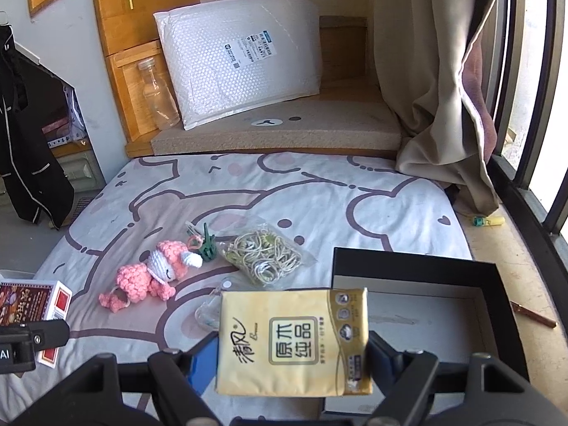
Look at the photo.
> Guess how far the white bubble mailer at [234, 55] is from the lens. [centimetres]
61.0 cm
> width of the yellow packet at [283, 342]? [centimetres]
6.2 cm
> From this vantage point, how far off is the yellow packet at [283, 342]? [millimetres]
125 mm
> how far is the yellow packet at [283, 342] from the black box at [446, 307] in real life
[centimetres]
28.5 cm
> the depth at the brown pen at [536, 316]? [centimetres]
37.0 cm
